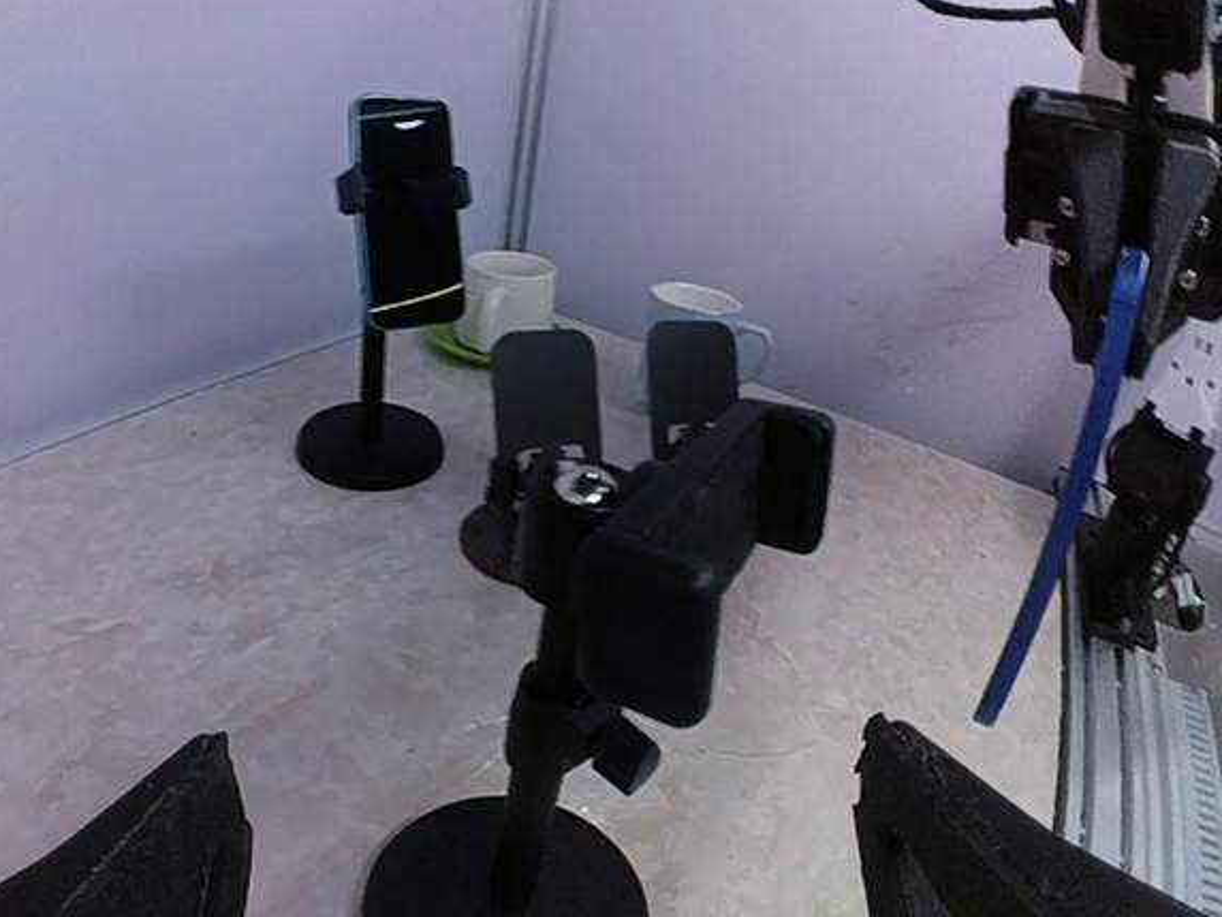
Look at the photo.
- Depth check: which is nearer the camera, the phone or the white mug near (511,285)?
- the phone
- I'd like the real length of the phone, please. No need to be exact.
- about 14 centimetres
